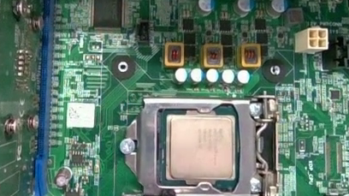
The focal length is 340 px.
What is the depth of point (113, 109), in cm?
16.5
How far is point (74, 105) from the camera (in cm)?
16.4
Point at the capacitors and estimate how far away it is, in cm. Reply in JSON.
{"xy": [210, 76], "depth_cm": 15.9}
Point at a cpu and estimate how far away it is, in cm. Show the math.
Pixel: (204, 150)
Edge pixels: (167, 148), (234, 148)
Size in pixels = 234 − 167 = 67 px
Real size ≈ 3.2 cm
Depth = focal length × real size / size in pixels = 340 × 3.2 / 67 = 16.2 cm
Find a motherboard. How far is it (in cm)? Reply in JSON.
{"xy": [122, 17], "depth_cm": 16.8}
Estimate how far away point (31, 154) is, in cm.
14.3
